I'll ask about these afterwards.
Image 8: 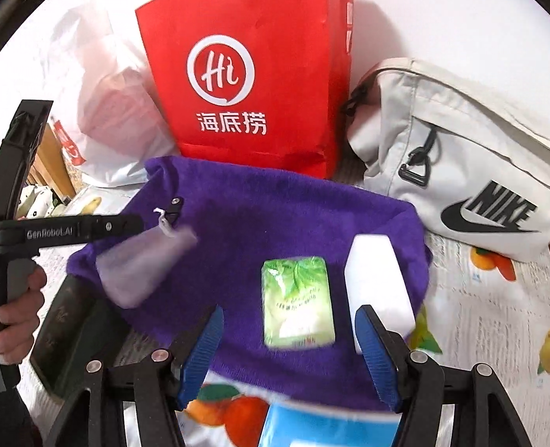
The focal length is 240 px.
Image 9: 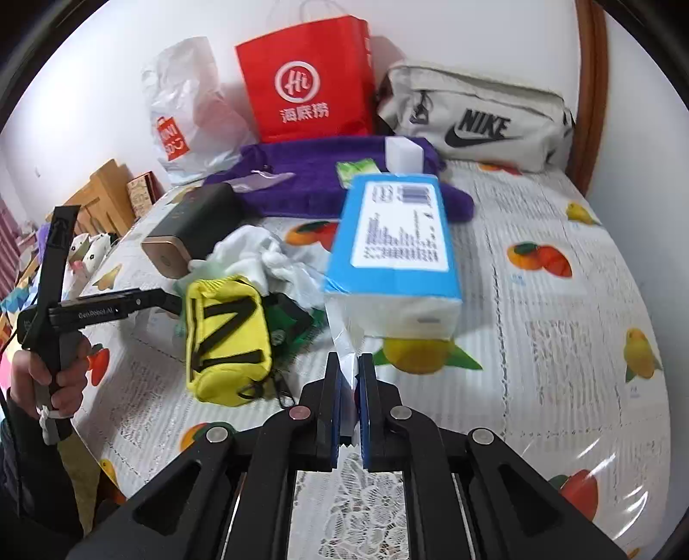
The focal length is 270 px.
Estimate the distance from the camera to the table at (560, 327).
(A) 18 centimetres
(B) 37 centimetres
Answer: A
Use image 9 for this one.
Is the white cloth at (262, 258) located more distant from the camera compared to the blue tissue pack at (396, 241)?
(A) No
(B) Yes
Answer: B
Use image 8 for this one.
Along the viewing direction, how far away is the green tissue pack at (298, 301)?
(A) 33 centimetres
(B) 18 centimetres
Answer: B
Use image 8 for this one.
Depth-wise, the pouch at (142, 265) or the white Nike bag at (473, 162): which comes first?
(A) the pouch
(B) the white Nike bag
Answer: B
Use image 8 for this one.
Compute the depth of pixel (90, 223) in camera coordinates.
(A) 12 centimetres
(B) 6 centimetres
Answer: A
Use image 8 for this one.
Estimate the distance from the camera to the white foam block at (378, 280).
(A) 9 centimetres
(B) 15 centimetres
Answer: B
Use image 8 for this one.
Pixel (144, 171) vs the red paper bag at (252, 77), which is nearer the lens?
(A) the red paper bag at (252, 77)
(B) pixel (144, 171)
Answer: A
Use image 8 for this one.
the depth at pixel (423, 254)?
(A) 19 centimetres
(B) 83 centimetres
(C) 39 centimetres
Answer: A
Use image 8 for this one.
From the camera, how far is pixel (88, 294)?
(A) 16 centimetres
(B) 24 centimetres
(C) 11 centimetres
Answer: A
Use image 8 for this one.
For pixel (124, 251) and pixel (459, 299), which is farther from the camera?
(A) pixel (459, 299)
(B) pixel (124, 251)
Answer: B
